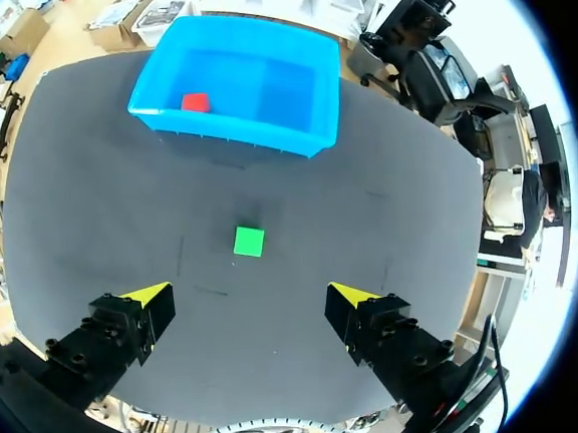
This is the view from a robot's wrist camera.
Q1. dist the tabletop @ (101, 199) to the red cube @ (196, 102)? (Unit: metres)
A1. 0.183 m.

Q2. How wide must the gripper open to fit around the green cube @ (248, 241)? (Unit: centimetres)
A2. 3.1 cm.

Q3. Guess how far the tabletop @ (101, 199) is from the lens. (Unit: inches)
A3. 9.3 in.

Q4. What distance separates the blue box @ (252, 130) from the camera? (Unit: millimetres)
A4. 206 mm.

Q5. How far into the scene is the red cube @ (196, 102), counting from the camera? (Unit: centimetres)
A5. 22.1 cm.

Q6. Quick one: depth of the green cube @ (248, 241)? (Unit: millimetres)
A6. 226 mm.

